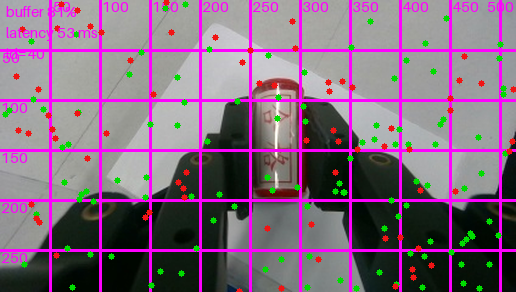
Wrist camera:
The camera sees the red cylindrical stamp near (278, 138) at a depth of 0.103 metres.
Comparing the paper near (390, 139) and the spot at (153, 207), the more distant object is the paper near (390, 139).
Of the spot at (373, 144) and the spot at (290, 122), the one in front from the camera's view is the spot at (290, 122).
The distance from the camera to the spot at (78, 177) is 0.132 metres.
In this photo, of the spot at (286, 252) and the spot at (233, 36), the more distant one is the spot at (233, 36).
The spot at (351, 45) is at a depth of 0.149 metres.
